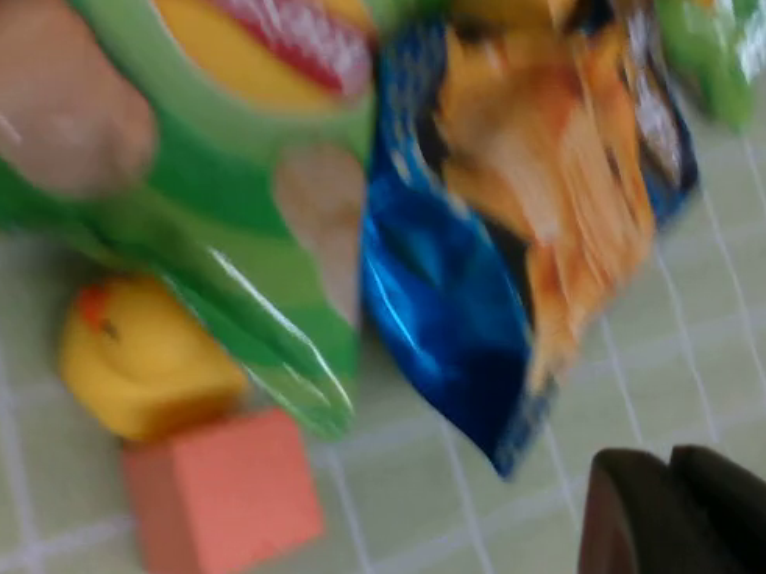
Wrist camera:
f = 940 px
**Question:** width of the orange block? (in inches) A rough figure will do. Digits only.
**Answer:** 2

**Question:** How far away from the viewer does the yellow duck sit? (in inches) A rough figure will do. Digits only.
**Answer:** 9

